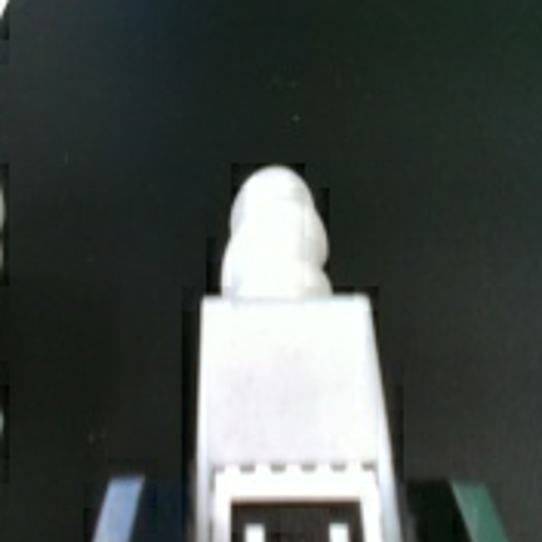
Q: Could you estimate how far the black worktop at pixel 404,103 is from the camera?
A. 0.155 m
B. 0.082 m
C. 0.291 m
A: A
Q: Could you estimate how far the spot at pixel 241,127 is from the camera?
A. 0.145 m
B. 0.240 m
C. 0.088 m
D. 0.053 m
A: A
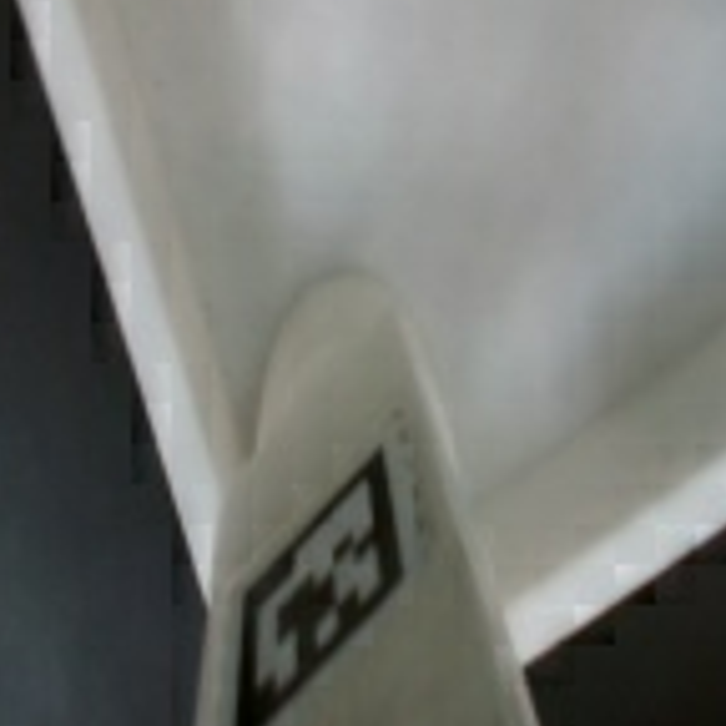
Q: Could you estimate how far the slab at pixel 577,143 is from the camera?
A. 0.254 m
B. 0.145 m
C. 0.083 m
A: B
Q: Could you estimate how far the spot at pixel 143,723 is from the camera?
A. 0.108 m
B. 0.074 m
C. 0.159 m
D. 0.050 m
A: C
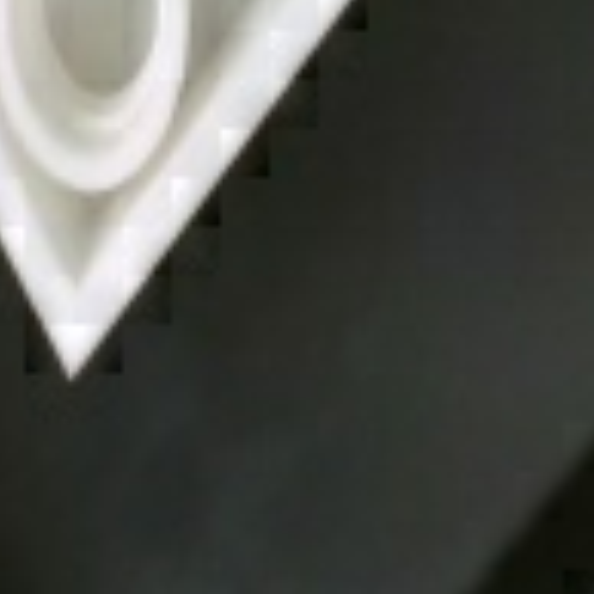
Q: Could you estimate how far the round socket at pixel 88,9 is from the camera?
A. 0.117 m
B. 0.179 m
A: B
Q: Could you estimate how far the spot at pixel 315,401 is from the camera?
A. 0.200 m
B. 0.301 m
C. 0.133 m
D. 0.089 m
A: A
